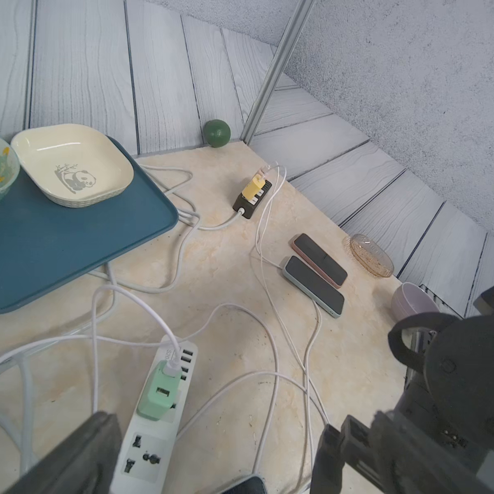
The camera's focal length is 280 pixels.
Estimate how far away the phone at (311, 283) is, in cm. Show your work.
Actual size: about 14.1 cm
Endpoints: (286, 263), (342, 309)
Apparent size = sqrt((342 - 286)^2 + (309 - 263)^2) = 72 px
Distance = focal length * actual size / apparent size = 280 * 14.1 / 72 = 54.8 cm
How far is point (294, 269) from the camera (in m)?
0.563
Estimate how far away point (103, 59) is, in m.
0.456
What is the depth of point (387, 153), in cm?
83.1
